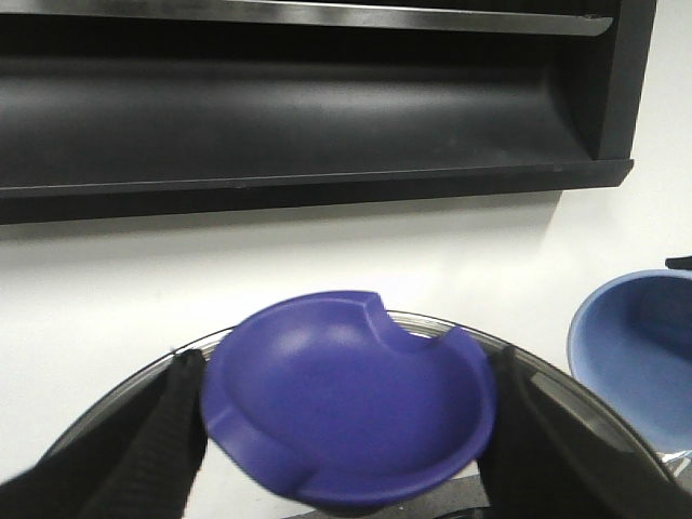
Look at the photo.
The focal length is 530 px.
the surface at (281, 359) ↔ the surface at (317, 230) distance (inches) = 13.1
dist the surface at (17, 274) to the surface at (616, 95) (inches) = 18.4
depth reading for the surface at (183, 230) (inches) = 16.1
